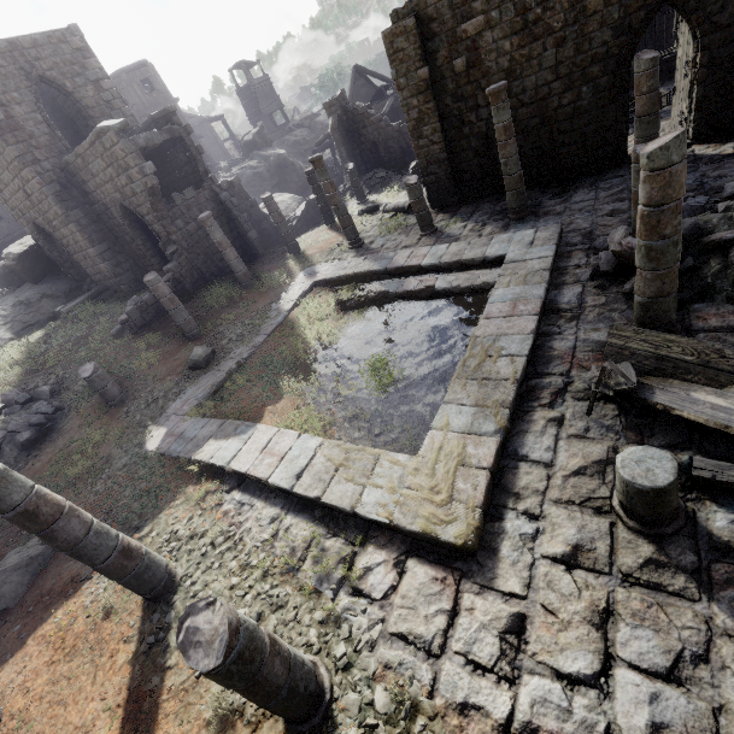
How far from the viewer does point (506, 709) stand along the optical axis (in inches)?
162

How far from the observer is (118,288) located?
783 inches

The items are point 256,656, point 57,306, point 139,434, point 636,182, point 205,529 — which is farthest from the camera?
point 57,306

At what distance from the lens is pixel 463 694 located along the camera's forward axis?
435 centimetres

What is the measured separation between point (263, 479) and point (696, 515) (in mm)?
6609

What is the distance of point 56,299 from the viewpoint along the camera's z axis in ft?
69.6

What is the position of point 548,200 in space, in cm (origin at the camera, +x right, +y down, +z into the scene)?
(628, -575, 1331)

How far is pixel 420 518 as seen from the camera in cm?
576

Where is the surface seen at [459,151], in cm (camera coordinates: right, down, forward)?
(368, -857, 1521)

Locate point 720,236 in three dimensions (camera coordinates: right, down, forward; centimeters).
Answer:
(655, -242, 721)

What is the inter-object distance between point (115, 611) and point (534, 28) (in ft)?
60.2

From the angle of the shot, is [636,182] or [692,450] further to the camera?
[636,182]

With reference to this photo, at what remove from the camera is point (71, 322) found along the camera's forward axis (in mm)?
18215

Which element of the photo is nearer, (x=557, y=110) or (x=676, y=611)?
(x=676, y=611)

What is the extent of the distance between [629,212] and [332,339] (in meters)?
9.07

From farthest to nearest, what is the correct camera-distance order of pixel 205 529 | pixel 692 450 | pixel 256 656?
pixel 205 529 → pixel 692 450 → pixel 256 656

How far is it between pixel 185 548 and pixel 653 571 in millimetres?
7350

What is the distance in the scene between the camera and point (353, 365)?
413 inches

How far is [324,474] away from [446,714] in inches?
146

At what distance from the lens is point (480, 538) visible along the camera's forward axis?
533 cm

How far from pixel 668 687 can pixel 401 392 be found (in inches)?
238

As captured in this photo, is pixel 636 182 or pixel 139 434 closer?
pixel 636 182

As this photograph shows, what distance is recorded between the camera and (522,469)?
6.10 meters
